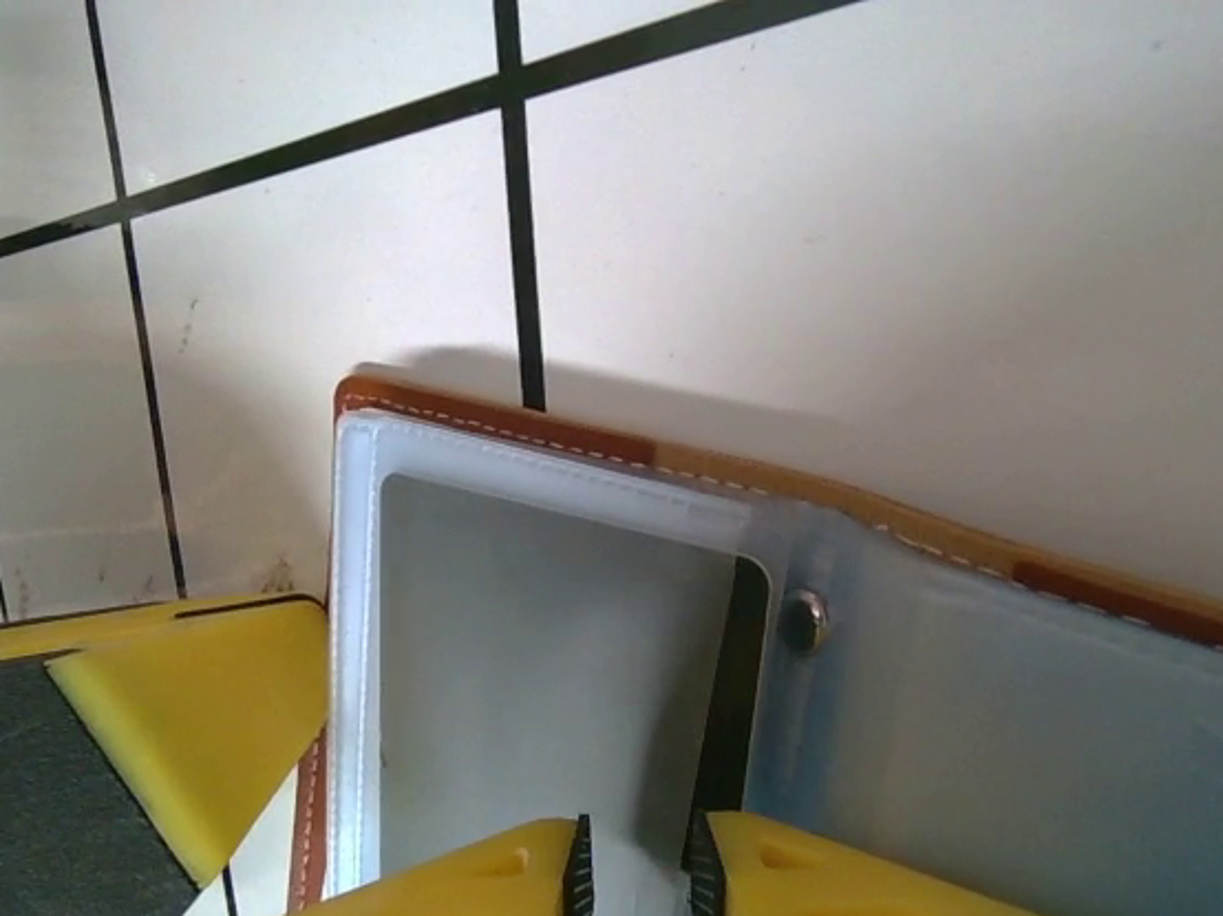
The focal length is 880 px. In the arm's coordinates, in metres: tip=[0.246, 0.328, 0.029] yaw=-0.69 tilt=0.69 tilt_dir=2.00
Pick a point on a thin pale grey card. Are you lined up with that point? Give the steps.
Thin pale grey card: pixel (548, 663)
Going straight down, the gripper lands at: (691, 824)
Offset right in the picture ≈ -0.020 m
Offset up in the picture ≈ 0.016 m
Picture right, in the arm's axes = (cos(yaw), sin(yaw)) = (cos(-0.69), sin(-0.69)) = (0.771, -0.637)
Picture up, in the arm's axes = (-sin(yaw), cos(yaw)) = (0.637, 0.771)
Move = offset right * picture right + offset up * picture up = -0.020 * (0.771, -0.637) + 0.016 * (0.637, 0.771) = (-0.005, 0.025) m
New position = tip + move = (0.246, 0.328) + (-0.005, 0.025) = (0.241, 0.353) m
Length of the move = sqrt((-0.005)^2 + 0.025^2) = 0.025 m
Lined up (within 0.02 m)? 0.025 >= 0.02, so no
